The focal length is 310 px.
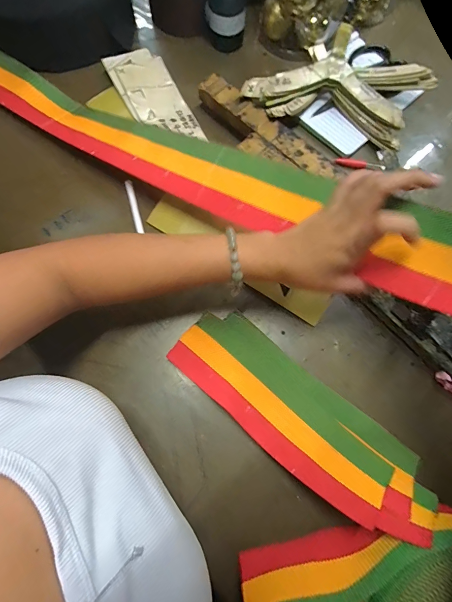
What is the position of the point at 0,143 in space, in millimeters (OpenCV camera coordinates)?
(-339, -236, 473)

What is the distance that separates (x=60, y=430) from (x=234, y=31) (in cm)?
60.5

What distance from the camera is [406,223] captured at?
0.790ft

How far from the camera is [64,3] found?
64.3cm

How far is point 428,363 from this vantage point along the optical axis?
0.38 m

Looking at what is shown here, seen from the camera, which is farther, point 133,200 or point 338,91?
point 338,91

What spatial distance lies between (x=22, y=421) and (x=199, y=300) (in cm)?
23.8

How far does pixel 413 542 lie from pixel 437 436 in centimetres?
13.4

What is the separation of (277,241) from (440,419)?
0.955ft

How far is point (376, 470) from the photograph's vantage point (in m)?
0.33

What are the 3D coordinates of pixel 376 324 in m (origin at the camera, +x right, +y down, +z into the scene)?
(0.187, 0.029, 0.392)

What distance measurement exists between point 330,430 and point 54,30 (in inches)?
35.90

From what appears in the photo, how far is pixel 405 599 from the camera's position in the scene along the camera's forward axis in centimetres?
25.0

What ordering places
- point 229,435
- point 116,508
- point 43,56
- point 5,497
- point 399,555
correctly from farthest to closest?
point 43,56 > point 229,435 > point 399,555 > point 116,508 > point 5,497

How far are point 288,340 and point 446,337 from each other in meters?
0.19

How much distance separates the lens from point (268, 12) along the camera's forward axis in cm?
49.8

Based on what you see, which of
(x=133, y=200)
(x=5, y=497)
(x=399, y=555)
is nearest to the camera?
(x=5, y=497)

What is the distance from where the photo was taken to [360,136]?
1.543ft

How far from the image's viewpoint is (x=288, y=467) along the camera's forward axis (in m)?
0.33

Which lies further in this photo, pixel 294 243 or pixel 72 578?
pixel 294 243

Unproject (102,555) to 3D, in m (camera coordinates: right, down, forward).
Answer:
(-0.073, 0.150, 0.185)

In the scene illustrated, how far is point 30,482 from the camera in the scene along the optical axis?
0.18m

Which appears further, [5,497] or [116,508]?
[116,508]
